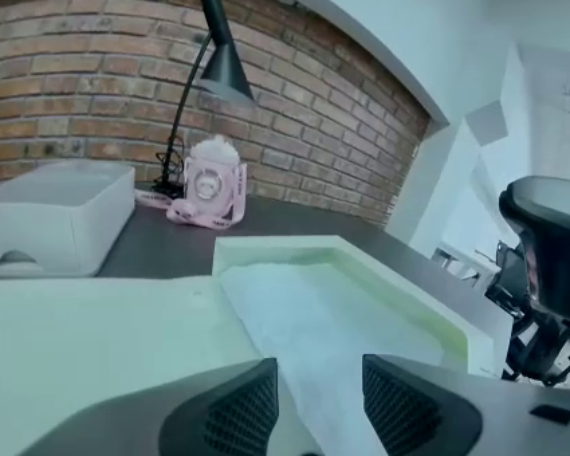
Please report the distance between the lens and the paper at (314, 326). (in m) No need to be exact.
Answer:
0.21 metres
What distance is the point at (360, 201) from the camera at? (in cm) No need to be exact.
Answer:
99 centimetres
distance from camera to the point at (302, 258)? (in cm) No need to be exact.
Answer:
33 centimetres
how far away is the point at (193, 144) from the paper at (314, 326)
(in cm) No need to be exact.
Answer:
63 centimetres
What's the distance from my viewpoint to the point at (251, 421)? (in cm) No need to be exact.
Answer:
6 centimetres
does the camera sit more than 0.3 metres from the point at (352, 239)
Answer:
yes
